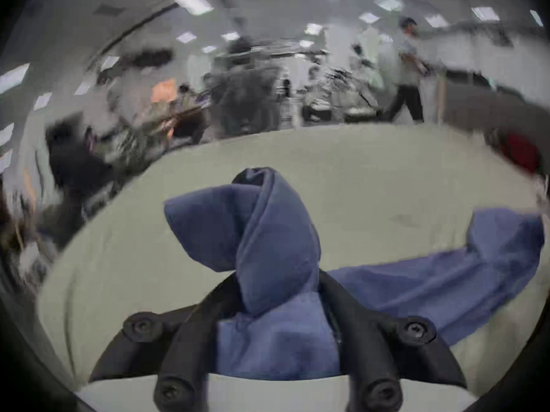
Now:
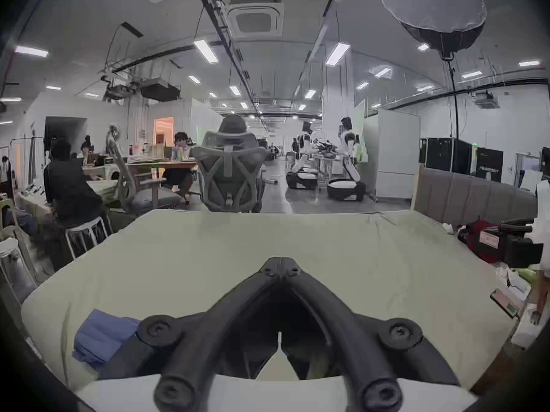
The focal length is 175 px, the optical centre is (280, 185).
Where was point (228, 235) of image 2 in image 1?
[251, 151]
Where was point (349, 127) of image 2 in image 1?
[360, 53]
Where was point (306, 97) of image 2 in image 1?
[309, 33]
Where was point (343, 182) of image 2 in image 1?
[360, 109]
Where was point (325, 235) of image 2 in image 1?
[359, 140]
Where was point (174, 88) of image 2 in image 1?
[165, 51]
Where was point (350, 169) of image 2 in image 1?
[366, 95]
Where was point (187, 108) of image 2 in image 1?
[185, 65]
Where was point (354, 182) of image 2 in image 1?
[371, 108]
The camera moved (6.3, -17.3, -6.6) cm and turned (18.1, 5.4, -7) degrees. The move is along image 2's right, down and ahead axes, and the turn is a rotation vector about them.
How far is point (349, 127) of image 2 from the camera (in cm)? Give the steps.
Match in image 1: (360, 53)
Lens distortion: too large to triangulate
Depth by eye ≈ 293.0 cm
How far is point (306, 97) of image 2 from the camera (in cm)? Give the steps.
Match in image 1: (309, 33)
Lens distortion: too large to triangulate
Depth by eye ≈ 699.2 cm
